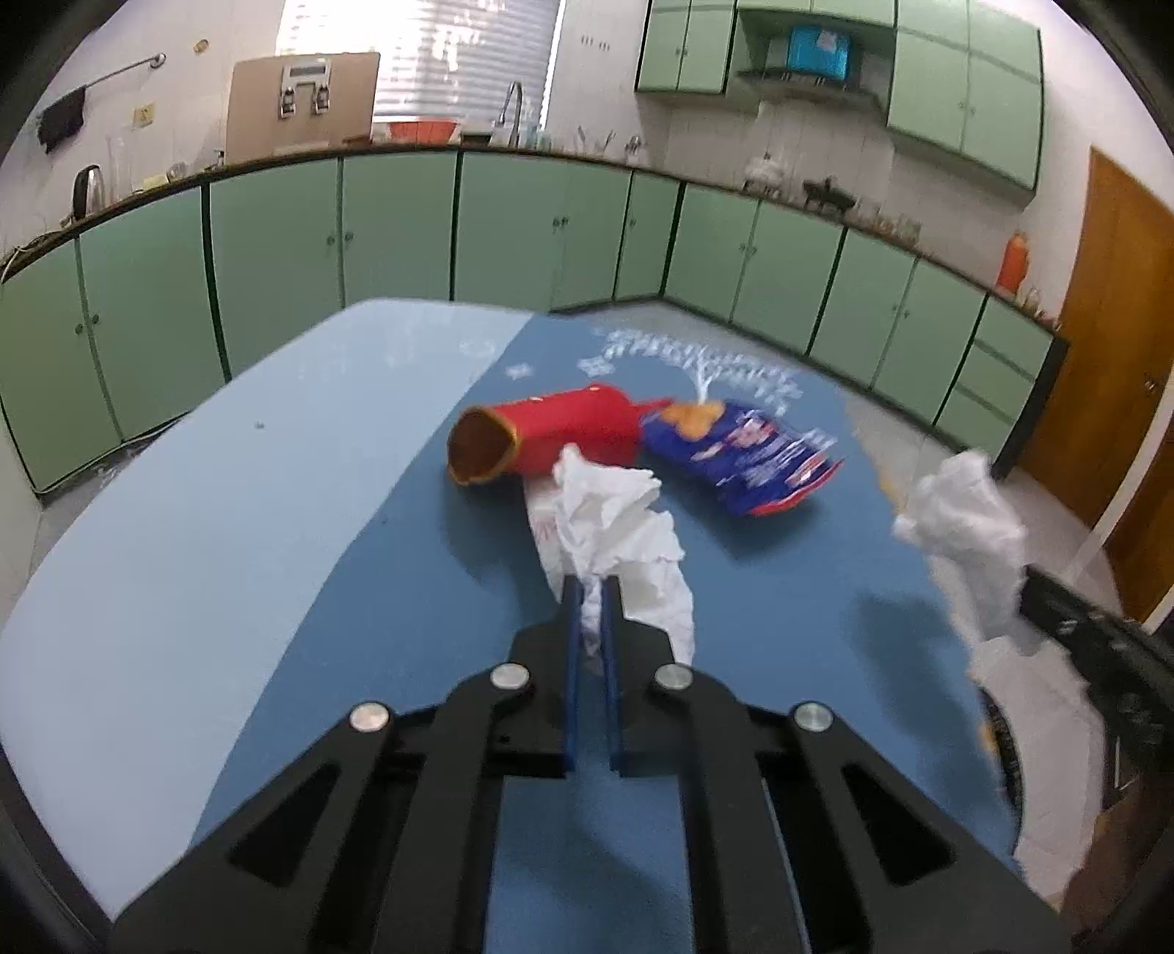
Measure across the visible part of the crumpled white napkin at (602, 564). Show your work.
Real span ≈ 4.3 cm
Opposite edges: (548, 582), (678, 539)
Apparent span = sqrt((678 - 548)^2 + (582 - 539)^2) = 137 px
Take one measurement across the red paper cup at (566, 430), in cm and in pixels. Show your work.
Real span ≈ 9.2 cm
Opposite edges: (447, 450), (642, 418)
Apparent span = sqrt((642 - 447)^2 + (450 - 418)^2) = 198 px
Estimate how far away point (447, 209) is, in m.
1.33
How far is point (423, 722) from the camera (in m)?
0.07
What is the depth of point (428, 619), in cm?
16.3
